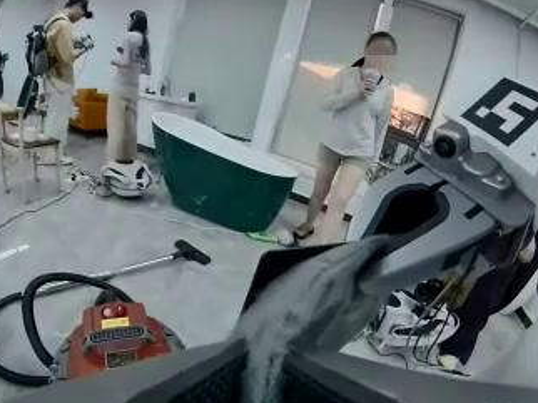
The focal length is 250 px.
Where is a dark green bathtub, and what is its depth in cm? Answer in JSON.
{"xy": [226, 183], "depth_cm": 175.1}
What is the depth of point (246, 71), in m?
2.83
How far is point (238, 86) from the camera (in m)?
2.93
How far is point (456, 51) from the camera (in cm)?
188.6
